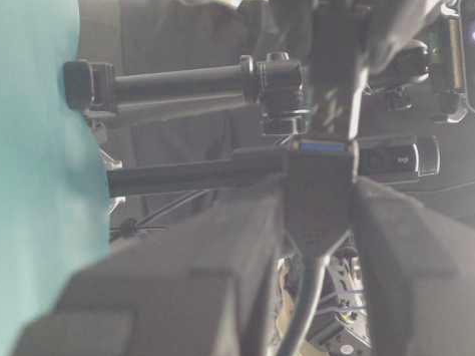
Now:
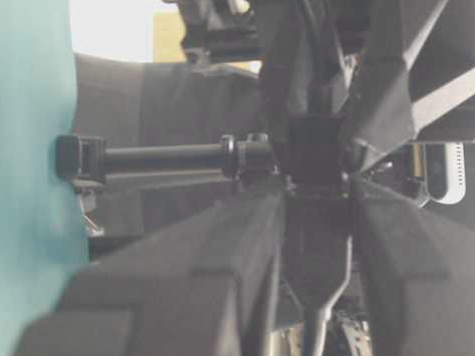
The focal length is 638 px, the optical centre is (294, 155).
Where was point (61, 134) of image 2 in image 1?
[68, 61]
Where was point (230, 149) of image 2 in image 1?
[251, 70]
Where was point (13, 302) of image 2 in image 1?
[39, 241]
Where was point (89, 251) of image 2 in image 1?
[109, 185]
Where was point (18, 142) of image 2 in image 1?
[27, 69]
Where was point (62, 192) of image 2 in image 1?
[75, 123]
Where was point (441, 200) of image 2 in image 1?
out of view
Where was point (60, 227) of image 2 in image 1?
[77, 160]
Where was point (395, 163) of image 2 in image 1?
[432, 75]
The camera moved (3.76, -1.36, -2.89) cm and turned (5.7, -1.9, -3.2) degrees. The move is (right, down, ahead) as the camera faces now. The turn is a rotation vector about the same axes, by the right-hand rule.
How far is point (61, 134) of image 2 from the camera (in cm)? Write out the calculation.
In image 1: (68, 61)
Lens distortion: small
Without the rotation = (68, 61) rotated by (-5.7, 1.9, 3.2) degrees = (97, 114)
Parallax in x = 97 - 61 = 36 px
Pixels from centre = 97 - 294 = -197 px
Depth = (focal length × move right - pixels from centre × move ahead) / parallax = (638 × 3.76 - (-197) × (-2.89)) / 36 = (2398.88 - 569.33) / 36 = 1829.55 / 36 = 50.8 cm
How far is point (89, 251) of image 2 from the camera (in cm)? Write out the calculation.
In image 1: (109, 185)
Lens distortion: small
Without the rotation = (109, 185) rotated by (-5.7, 1.9, 3.2) degrees = (127, 239)
Parallax in x = 127 - 89 = 38 px
Pixels from centre = 127 - 294 = -167 px
Depth = (focal length × move right - pixels from centre × move ahead) / parallax = (638 × 3.76 - (-167) × (-2.89)) / 38 = (2398.88 - 482.63) / 38 = 1916.25 / 38 = 50.4 cm
